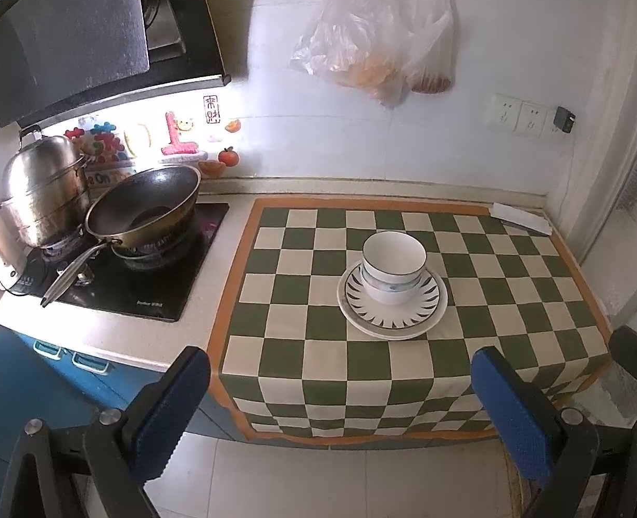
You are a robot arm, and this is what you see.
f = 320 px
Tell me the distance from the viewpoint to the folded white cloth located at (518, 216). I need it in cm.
Around 79.4 centimetres

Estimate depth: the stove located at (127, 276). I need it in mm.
Around 677 millimetres

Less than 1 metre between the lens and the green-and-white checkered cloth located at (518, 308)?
Yep

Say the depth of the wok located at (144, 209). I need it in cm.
Around 75.9 centimetres

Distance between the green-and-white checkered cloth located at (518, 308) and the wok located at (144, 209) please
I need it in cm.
Around 94.6 centimetres

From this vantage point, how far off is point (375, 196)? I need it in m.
Around 0.889 metres

